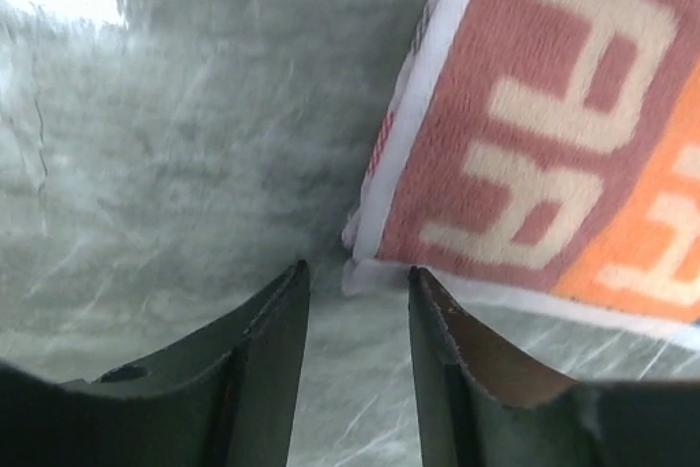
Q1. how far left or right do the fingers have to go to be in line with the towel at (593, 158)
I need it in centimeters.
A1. Maybe 6.2 centimeters to the right.

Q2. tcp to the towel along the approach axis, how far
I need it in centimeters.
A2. Approx. 2.0 centimeters.

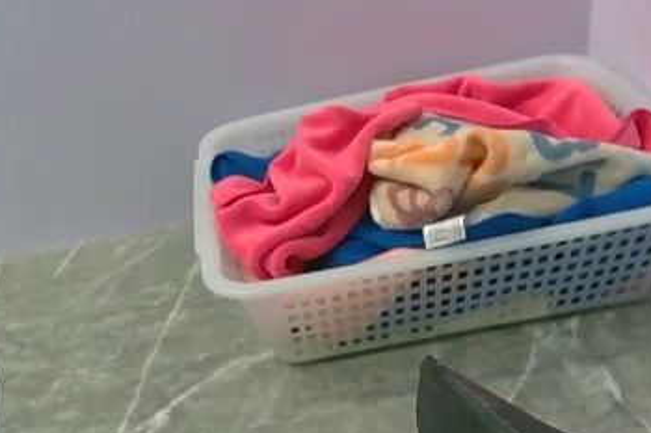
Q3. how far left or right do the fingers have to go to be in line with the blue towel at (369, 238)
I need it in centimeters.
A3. Maybe 10.2 centimeters to the right.

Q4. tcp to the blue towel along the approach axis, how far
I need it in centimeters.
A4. Approx. 27.7 centimeters.

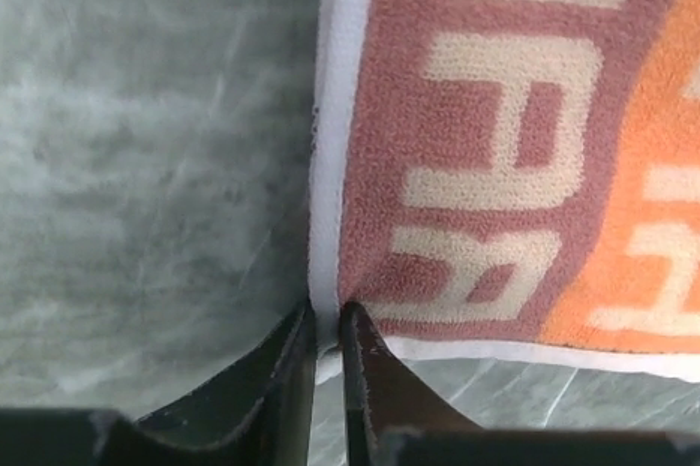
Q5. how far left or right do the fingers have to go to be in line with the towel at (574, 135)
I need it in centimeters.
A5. Maybe 5.3 centimeters to the right.

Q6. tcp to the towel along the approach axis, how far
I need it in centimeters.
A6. Approx. 1.5 centimeters.

